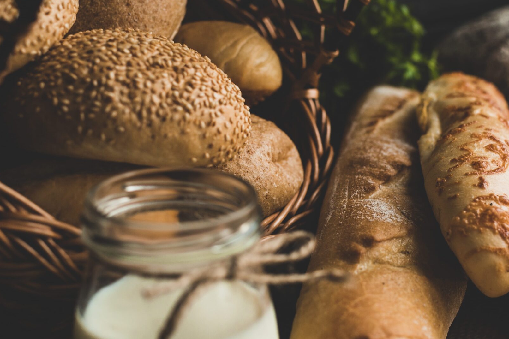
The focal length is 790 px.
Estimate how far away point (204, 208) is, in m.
0.30
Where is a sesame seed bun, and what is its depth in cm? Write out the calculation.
Position in the image: (128, 102)
Edges: (12, 92), (250, 117)
Apparent span = √((250 − 12)² + (117 − 92)²) = 239 px
Actual span ≈ 10.3 cm
Distance = focal length × actual span ÷ apparent span = 790 × 10.3 ÷ 239 = 34.0 cm
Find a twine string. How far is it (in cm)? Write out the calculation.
Position in the image: (236, 272)
Edges: (146, 298), (314, 249)
Apparent span = √((314 − 146)² + (298 − 249)²) = 175 px
Actual span ≈ 5.8 cm
Distance = focal length × actual span ÷ apparent span = 790 × 5.8 ÷ 175 = 26.2 cm
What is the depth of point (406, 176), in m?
0.43
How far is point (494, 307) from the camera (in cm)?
42.8
